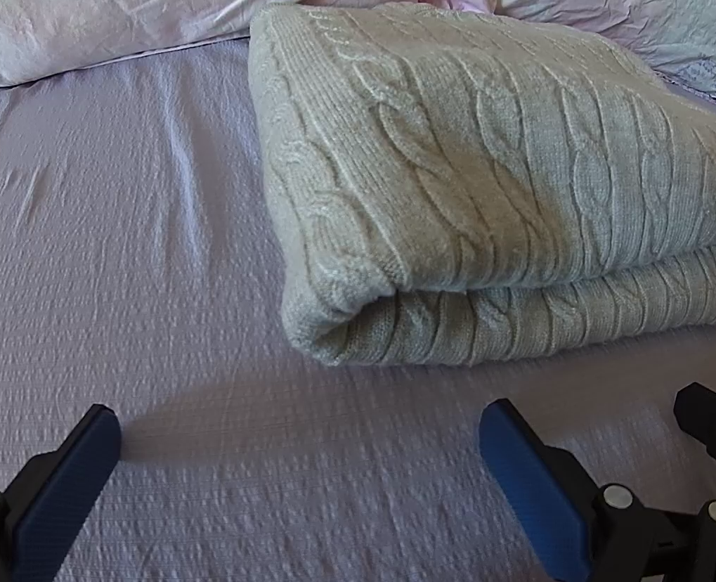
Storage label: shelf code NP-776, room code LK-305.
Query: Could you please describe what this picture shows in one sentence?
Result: A cream cable-knit textile lies on a lilac bedsheet, with blue and black gripper fingers visible at the bottom of the view.
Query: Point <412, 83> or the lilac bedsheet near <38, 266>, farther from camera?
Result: My answer is the lilac bedsheet near <38, 266>.
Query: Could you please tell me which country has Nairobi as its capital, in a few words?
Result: It is Kenya.
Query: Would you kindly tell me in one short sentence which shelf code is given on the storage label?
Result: The shelf code is NP-776.
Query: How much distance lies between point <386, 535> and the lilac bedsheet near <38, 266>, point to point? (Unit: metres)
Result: I'd say 0.151 m.
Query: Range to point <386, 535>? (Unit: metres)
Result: 0.097 m, roughly.
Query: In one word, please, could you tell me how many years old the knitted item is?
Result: Unknown
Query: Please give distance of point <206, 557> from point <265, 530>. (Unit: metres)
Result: Around 0.017 m.
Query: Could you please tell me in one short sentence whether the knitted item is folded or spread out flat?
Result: The knitted item is folded.
